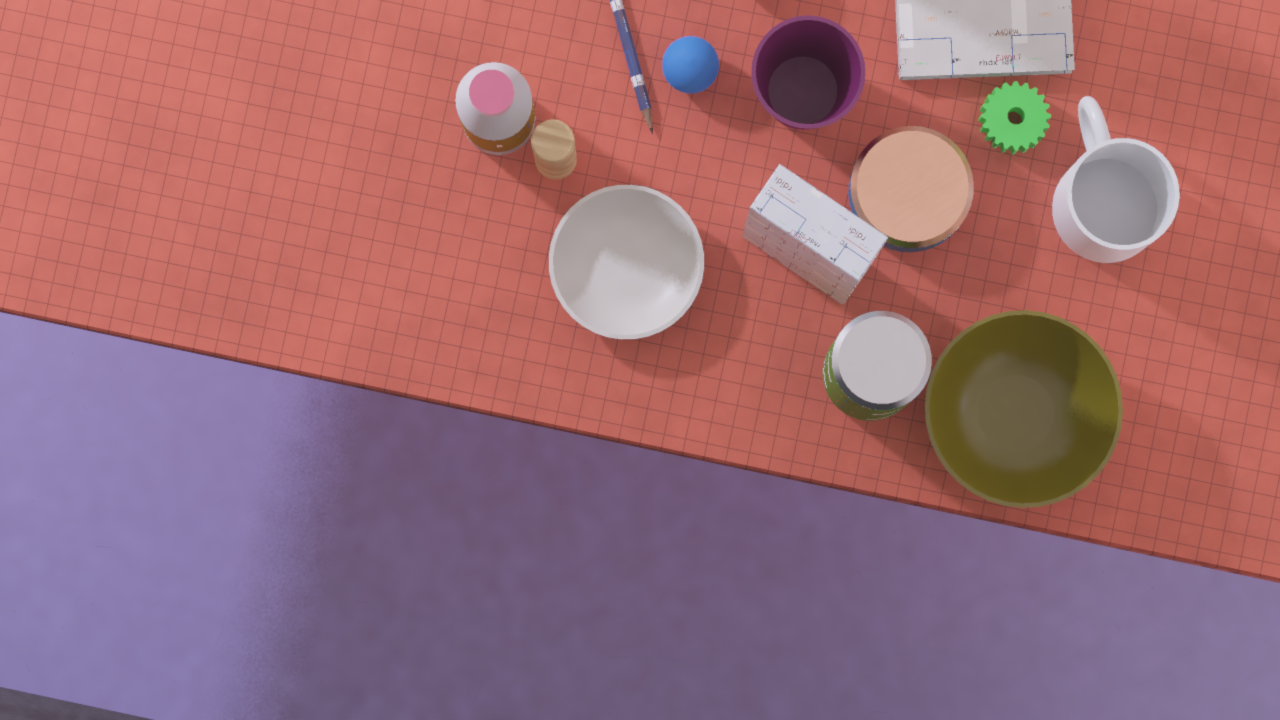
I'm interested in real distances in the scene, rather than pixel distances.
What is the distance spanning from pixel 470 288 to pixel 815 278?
0.794 ft

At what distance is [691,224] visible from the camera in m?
2.337

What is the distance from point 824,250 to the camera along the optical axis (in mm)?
2194

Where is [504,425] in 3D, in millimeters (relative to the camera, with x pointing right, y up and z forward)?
(-123, -59, 3066)

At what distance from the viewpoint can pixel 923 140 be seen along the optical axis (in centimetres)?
233.1

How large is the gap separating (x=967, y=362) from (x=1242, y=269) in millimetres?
206

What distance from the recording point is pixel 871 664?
10.003ft

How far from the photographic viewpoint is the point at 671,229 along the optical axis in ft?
7.715

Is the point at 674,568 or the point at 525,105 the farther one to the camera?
the point at 674,568

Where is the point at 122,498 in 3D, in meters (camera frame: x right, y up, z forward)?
(-0.468, -0.125, 3.061)

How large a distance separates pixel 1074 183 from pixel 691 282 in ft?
0.910

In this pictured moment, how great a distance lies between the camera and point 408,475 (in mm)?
3062

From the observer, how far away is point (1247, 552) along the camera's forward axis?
2343 millimetres

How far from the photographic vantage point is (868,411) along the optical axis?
225.7cm

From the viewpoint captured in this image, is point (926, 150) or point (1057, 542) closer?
point (926, 150)

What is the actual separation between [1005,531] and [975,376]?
0.733m
